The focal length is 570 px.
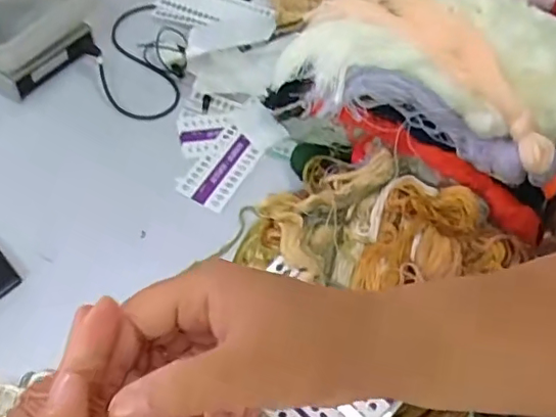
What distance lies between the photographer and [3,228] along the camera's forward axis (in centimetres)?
82.5

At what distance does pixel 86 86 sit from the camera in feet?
3.19

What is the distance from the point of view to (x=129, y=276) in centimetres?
82.4

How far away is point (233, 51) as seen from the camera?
1.05 m

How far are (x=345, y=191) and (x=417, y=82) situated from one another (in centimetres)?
19.3

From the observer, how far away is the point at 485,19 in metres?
0.86

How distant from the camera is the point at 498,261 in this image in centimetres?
79.3

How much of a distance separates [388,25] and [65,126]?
0.54 meters

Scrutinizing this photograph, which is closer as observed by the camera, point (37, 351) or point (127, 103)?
point (37, 351)

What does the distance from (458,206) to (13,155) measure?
2.229ft

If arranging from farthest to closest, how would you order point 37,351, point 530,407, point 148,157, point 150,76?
point 150,76
point 148,157
point 37,351
point 530,407

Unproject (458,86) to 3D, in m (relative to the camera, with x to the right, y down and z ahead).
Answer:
(0.262, -0.177, 0.836)

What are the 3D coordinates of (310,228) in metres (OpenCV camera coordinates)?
(0.046, 0.029, 0.820)

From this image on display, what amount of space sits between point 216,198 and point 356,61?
300mm

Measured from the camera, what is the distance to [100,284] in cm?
80.8

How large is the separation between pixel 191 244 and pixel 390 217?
0.30 m

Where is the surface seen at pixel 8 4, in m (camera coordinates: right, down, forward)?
(-0.431, -0.326, 0.902)

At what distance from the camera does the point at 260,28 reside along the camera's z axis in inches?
41.75

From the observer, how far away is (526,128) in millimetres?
805

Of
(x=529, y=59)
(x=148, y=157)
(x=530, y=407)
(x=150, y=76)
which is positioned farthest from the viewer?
(x=150, y=76)

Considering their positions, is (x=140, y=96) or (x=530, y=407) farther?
(x=140, y=96)

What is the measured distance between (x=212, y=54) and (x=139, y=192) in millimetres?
302
